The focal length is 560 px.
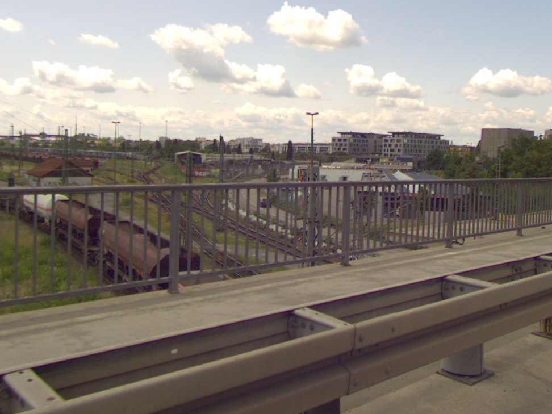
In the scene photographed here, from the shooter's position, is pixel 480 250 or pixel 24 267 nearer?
pixel 480 250

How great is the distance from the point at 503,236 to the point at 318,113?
3309 centimetres

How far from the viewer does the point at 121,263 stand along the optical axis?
4102 cm

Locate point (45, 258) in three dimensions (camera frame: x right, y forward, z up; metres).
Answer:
(-17.98, 44.85, -3.81)

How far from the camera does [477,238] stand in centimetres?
944

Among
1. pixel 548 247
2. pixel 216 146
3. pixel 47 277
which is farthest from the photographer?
pixel 216 146

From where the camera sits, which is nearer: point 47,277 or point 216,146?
point 47,277

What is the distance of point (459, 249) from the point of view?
826 cm

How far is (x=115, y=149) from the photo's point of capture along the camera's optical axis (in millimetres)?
73099

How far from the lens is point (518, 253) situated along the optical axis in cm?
811

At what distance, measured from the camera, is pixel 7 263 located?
44343 millimetres

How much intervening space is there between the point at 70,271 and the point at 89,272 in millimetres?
1995

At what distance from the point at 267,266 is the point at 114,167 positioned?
33261 mm

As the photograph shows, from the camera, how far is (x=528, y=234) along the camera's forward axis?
10018mm

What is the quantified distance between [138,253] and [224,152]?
33.5 m

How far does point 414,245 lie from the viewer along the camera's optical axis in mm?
7718

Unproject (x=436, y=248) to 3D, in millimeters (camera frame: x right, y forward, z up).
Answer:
(2365, 8293, -576)

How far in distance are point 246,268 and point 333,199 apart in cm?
4184

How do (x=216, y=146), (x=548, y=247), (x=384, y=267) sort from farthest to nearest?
(x=216, y=146)
(x=384, y=267)
(x=548, y=247)

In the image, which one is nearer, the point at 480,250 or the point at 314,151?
the point at 480,250

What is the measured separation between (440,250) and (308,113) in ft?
112

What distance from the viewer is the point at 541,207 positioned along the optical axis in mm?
10463

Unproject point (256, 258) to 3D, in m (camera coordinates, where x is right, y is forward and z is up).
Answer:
(-1.76, 52.77, -4.51)
